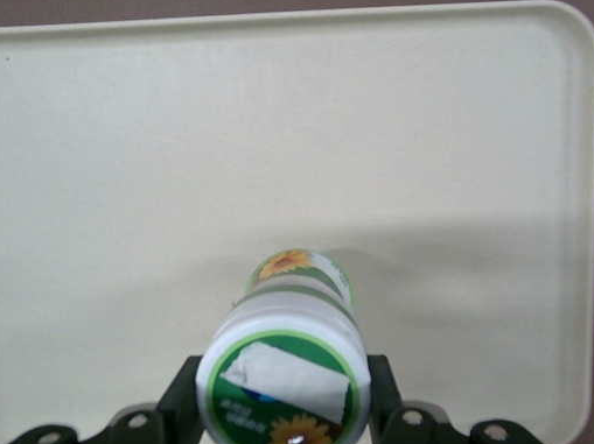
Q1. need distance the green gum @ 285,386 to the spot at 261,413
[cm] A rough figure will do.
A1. 1 centimetre

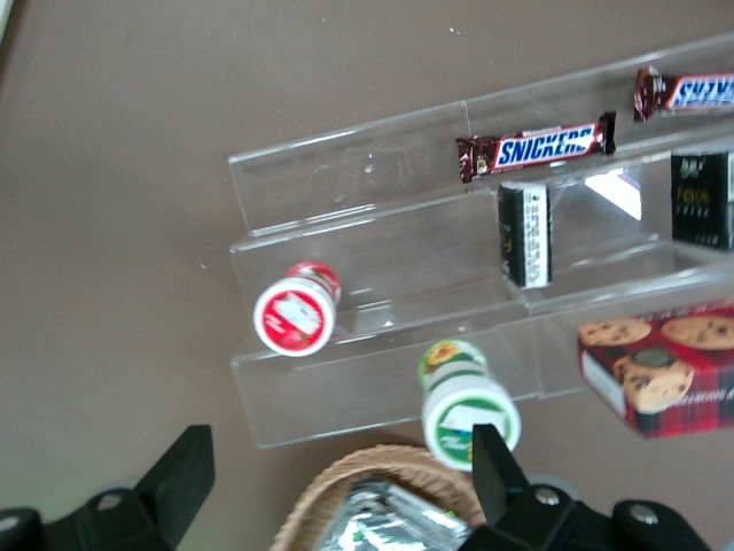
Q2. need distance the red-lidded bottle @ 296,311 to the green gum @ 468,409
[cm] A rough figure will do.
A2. 13 centimetres

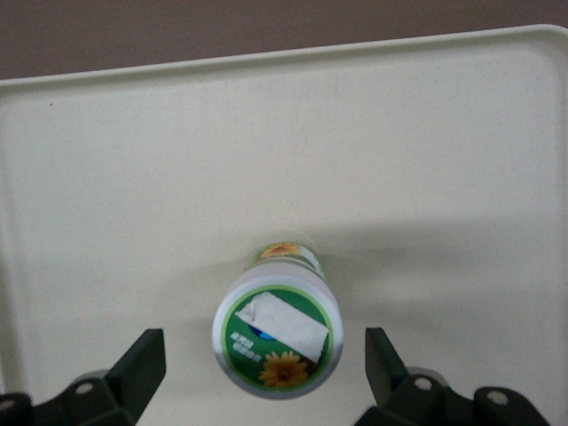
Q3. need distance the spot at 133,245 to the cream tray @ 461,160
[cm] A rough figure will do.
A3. 22 centimetres

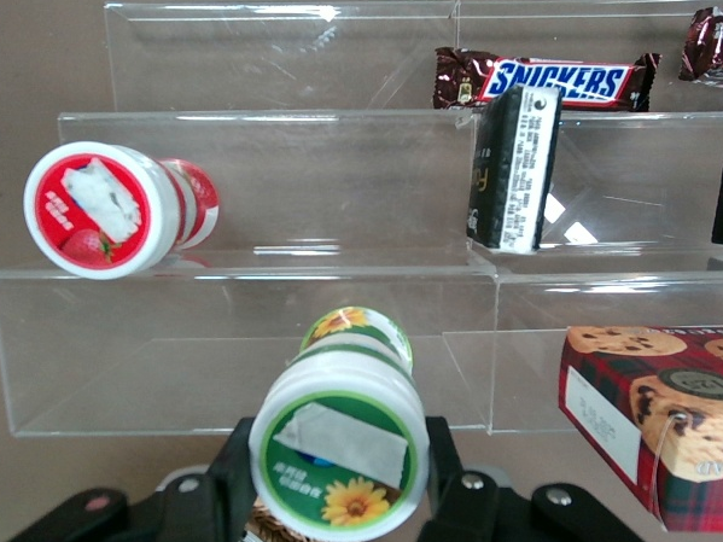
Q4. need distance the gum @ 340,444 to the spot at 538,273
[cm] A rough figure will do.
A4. 14 centimetres

